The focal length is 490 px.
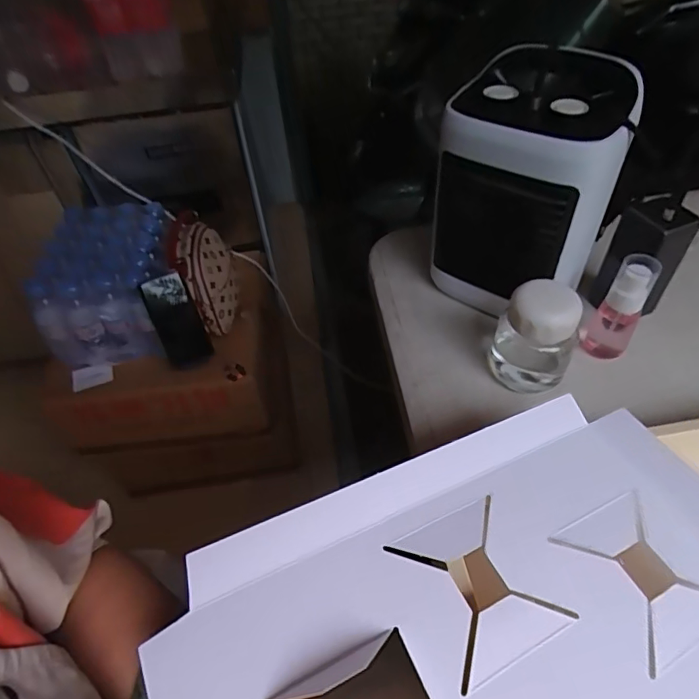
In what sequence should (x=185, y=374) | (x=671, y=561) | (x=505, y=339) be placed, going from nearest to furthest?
(x=671, y=561), (x=505, y=339), (x=185, y=374)

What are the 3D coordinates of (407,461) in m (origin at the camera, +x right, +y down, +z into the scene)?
(0.040, 0.077, 0.338)

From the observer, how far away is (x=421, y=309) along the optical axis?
56.7 centimetres

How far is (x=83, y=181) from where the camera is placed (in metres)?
1.07

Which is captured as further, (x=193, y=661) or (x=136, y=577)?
(x=136, y=577)

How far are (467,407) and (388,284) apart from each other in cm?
19.6

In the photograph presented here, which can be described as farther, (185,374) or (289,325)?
(289,325)

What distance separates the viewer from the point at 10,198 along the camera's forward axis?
3.641 ft

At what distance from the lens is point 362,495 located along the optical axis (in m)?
0.32

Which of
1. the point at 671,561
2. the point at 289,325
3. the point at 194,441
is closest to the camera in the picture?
the point at 671,561

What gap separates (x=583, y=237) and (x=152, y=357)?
0.80 m

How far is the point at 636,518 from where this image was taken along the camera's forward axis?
1.107ft

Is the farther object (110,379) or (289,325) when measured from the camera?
(289,325)

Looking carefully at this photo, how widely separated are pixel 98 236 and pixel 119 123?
238 mm

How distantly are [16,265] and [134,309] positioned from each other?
53.0cm

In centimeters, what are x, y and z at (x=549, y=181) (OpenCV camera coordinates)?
(18.2, -15.3, 44.6)

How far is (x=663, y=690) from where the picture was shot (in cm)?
27.0

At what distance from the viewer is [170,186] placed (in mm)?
1160

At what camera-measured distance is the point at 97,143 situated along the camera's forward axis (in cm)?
106.3

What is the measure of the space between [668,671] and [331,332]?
1.78 m

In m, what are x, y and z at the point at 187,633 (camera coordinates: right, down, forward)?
(-0.087, 0.153, 0.264)

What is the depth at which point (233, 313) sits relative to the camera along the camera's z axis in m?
1.02

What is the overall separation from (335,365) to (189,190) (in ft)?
1.90
